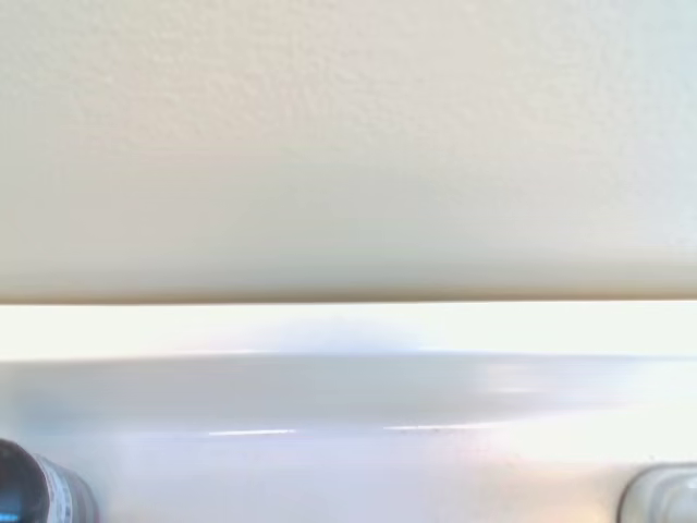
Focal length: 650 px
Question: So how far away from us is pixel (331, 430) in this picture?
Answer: 0.25 m or so.

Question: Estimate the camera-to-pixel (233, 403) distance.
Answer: Maybe 0.25 m.

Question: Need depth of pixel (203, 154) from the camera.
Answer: Looks like 0.23 m.

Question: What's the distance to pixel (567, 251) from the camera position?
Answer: Estimated at 0.26 m.

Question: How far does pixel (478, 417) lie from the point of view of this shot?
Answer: 0.26 m.

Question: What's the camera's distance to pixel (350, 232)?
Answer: It's about 0.25 m away.

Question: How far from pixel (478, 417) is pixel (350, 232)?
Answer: Approximately 0.09 m.

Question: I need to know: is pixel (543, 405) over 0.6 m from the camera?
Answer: no

